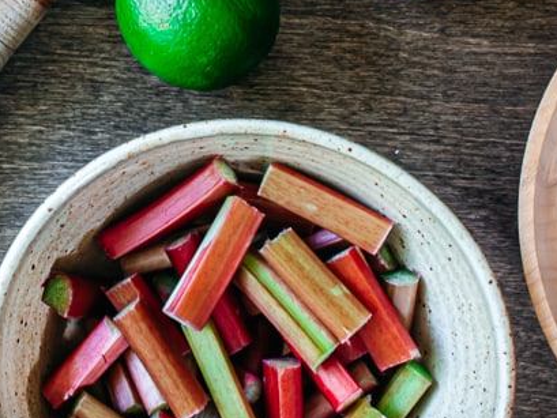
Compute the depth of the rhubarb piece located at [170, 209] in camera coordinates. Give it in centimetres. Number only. 46.8
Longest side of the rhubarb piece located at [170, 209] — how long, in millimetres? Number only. 49
